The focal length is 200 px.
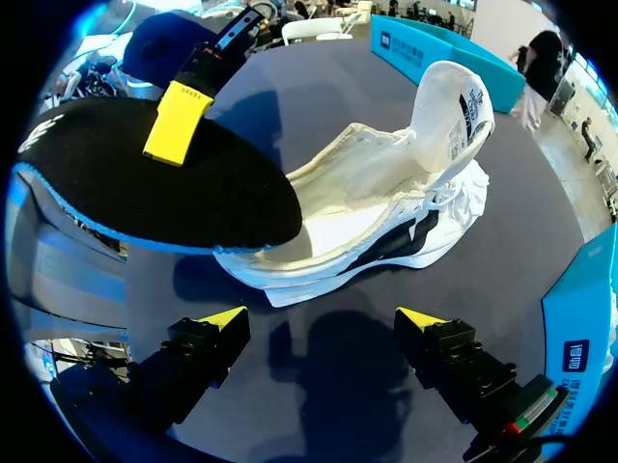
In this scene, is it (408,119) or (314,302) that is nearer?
(314,302)

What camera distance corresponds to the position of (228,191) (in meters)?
0.08

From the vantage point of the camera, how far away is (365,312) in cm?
18.7

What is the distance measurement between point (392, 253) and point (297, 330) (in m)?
0.12

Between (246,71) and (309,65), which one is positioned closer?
(309,65)

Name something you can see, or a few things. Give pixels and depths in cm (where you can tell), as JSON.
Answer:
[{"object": "shoe", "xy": [386, 203]}, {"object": "insole", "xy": [155, 184], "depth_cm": 6.1}]

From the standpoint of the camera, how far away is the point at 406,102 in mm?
301

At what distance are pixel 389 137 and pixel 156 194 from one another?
0.466 feet

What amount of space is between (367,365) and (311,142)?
0.955 feet

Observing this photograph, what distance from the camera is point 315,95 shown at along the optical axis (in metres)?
0.33

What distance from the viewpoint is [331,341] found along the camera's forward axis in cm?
18.0

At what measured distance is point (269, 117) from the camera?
1.016 ft

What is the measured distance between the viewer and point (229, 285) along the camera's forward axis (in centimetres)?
20.8

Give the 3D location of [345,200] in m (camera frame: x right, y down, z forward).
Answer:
(0.021, -0.034, 0.185)

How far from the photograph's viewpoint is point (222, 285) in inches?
8.22

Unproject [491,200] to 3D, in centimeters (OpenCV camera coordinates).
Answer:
(24.7, -5.4, 21.6)

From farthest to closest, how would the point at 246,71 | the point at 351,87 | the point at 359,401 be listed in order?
the point at 246,71 > the point at 351,87 > the point at 359,401

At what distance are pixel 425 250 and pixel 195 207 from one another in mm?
176
